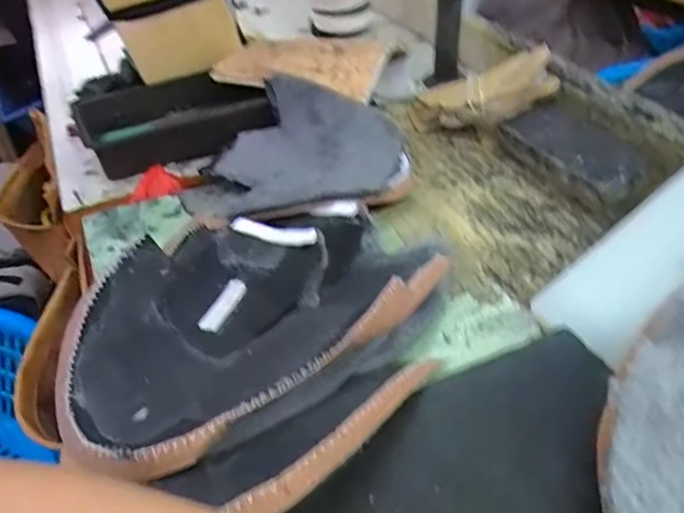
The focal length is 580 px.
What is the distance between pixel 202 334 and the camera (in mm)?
406

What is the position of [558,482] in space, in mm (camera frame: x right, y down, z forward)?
(119, 124, 318)

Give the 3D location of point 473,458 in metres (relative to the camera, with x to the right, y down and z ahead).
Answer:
(0.078, 0.119, 0.341)

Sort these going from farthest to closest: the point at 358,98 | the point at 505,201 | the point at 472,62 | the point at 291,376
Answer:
the point at 472,62 → the point at 358,98 → the point at 505,201 → the point at 291,376

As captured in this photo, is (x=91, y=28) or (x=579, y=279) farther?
(x=91, y=28)

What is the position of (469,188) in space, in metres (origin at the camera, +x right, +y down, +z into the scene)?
(0.134, -0.071, 0.608)

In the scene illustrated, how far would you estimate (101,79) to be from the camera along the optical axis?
862 mm

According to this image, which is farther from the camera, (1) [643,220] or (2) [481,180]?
(2) [481,180]

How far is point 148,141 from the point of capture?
64.4 centimetres

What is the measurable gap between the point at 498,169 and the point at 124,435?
463 millimetres

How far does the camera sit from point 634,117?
57.8 cm

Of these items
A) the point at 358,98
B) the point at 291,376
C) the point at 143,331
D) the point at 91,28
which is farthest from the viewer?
the point at 91,28

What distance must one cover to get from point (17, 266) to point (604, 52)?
4.270 feet

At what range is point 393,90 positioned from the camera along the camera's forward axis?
30.45 inches

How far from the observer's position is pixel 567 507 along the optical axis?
0.31 meters

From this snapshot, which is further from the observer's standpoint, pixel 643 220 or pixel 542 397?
pixel 643 220

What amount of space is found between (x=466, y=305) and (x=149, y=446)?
26.7 centimetres

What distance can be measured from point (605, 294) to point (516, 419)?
5.88 inches

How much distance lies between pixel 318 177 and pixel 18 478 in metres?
0.43

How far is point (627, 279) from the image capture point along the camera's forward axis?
437 millimetres

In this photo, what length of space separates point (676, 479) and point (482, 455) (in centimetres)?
10.0

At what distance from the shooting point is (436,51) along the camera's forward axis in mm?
750

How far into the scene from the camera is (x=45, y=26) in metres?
1.05
